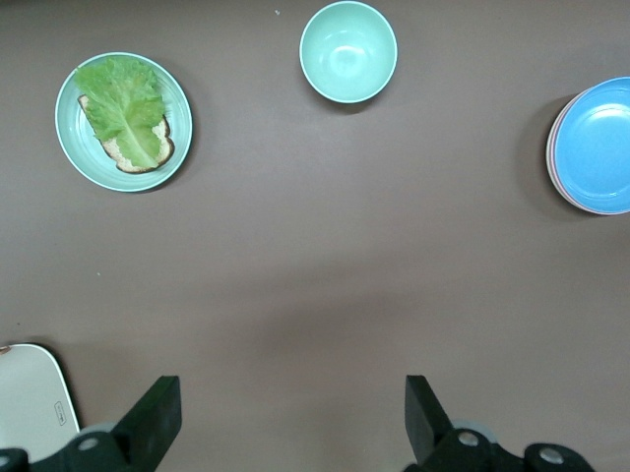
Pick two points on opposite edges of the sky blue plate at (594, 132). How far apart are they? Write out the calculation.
True size ≈ 18.2 cm
Edge pixels: (592, 88), (592, 210)
Size in the image = 210 - 88 = 122 px
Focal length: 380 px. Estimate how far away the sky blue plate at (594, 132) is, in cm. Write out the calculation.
Distance from the camera = focal length × true size / size in the image = 380 × 18.2 / 122 = 56.7 cm
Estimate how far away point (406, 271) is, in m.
0.616
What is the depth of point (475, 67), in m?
0.574
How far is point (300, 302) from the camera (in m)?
0.620
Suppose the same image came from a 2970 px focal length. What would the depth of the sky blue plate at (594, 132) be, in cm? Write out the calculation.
Distance from the camera = focal length × true size / size in the image = 2970 × 18.2 / 122 = 443.1 cm
